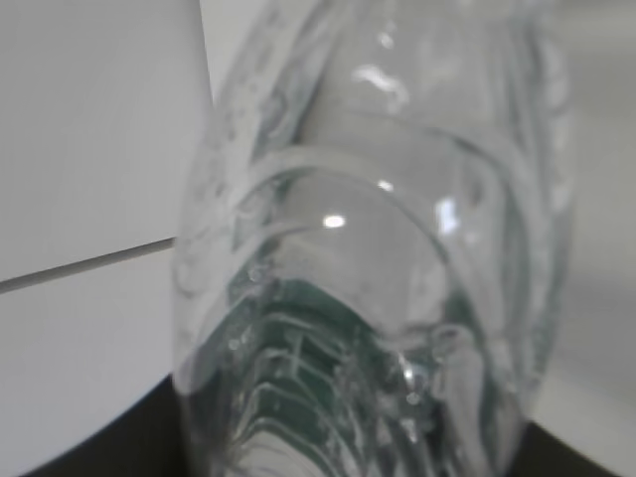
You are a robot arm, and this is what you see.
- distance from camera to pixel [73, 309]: 34.5cm.
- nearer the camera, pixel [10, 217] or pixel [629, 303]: Pixel [629, 303].
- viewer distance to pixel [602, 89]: 17.3cm.
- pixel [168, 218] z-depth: 37.8cm.
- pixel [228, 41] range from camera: 35.7cm.
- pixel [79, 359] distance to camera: 35.5cm.
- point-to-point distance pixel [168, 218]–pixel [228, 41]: 14.0cm.
